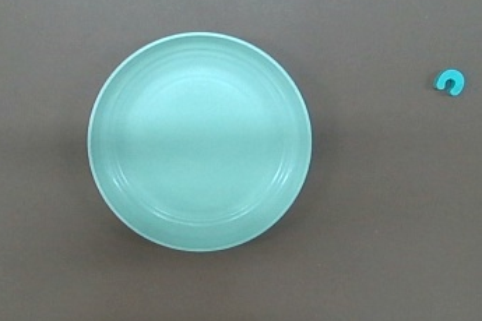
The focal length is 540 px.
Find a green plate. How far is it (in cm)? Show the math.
Position in the image: (201, 133)
Edge pixels: (88, 141), (310, 141)
Apparent size = 310 − 88 = 222 px
True size ≈ 19.5 cm
Depth = focal length × true size ÷ apparent size = 540 × 19.5 ÷ 222 = 47.4 cm
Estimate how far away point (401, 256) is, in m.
0.530
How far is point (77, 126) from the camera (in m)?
0.499
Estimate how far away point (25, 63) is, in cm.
48.5
